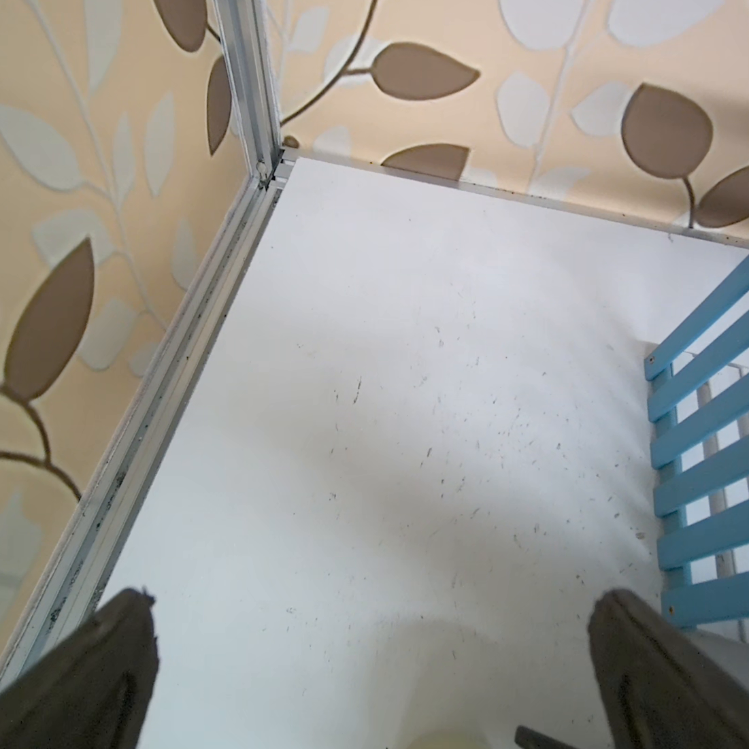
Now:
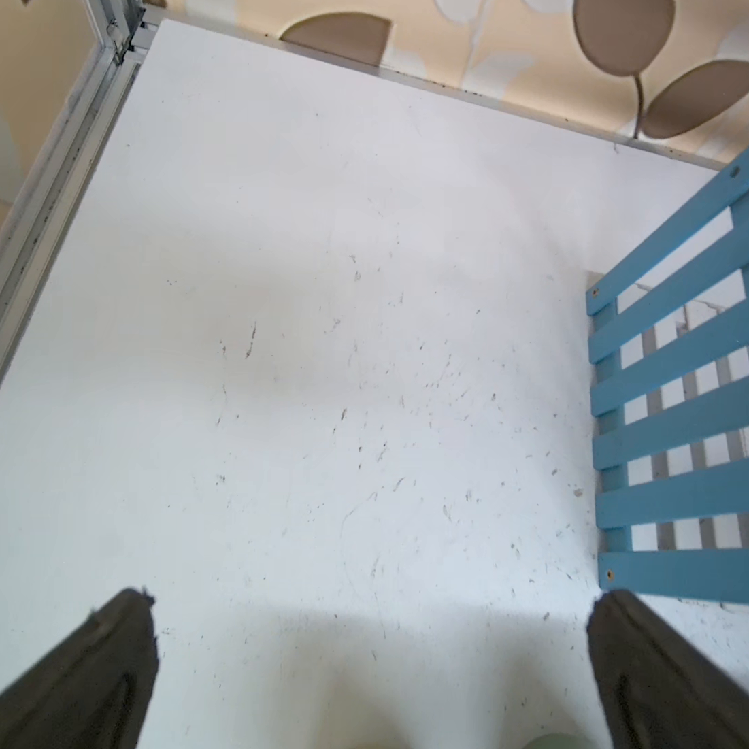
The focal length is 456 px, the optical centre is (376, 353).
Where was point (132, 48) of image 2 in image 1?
[274, 178]
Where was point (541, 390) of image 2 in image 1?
[602, 442]
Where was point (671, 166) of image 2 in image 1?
[725, 250]
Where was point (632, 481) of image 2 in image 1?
[689, 521]
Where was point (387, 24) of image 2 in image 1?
[466, 150]
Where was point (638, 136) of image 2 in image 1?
[693, 226]
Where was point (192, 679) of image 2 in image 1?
[308, 651]
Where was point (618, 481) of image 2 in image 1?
[676, 524]
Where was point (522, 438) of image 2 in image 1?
[586, 483]
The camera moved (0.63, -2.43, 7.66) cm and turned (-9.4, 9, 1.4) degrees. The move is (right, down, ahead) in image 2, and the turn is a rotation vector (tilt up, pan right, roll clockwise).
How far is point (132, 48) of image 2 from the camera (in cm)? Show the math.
Same point in image 1: (274, 178)
Lens distortion: small, but non-square pixels can throw off triangulation
Estimated depth ≈ 39.8 cm
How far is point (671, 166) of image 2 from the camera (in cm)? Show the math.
Same point in image 1: (725, 250)
Lens distortion: small, but non-square pixels can throw off triangulation
Estimated depth ≈ 44.5 cm
